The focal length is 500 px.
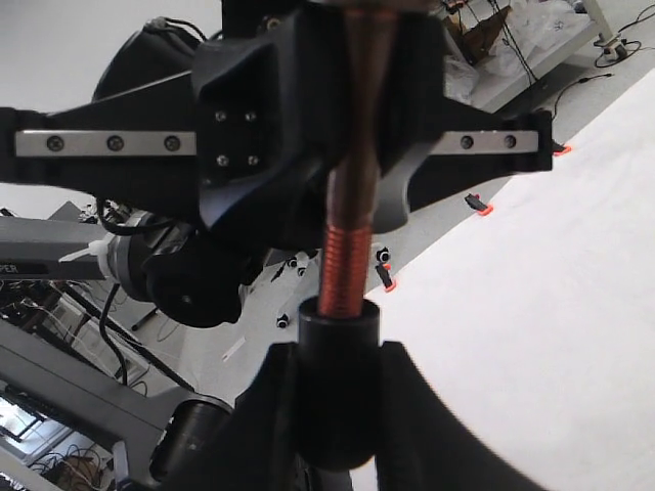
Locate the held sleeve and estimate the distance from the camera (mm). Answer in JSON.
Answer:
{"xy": [338, 380], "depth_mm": 99}

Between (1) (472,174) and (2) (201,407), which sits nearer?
(1) (472,174)

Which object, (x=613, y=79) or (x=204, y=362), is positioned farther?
(x=204, y=362)

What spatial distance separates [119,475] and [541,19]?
97.74 inches

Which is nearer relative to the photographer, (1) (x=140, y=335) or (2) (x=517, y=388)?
(2) (x=517, y=388)

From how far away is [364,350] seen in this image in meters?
0.099

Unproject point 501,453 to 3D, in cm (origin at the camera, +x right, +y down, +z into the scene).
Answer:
(13.6, 18.5, 40.9)

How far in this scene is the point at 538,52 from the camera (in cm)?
226.0

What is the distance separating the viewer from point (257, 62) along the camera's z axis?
0.096 metres

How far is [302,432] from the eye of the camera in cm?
8.8

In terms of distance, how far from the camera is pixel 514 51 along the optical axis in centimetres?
232.5

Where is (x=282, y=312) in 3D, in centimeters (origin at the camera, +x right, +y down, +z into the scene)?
(-27.0, 47.9, 272.2)

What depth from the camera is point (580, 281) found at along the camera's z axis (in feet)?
1.583

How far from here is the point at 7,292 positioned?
5.602 feet

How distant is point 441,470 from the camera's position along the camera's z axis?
0.235ft

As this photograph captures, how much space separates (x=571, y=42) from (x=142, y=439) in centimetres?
234.8

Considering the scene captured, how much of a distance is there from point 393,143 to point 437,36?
0.019 metres

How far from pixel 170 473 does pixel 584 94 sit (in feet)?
7.191
